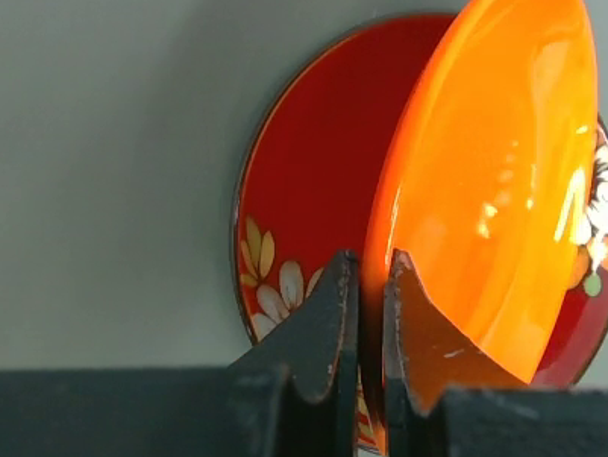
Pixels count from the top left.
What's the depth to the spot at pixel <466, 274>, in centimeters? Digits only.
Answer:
18.9
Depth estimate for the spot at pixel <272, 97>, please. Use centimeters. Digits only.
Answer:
20.3
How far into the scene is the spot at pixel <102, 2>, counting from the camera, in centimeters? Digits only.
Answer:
18.8
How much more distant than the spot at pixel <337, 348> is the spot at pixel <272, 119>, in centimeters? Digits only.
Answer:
10.1
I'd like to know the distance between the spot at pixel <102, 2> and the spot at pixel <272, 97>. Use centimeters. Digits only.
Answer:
6.0
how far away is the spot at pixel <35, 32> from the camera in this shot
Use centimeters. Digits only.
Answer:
18.4
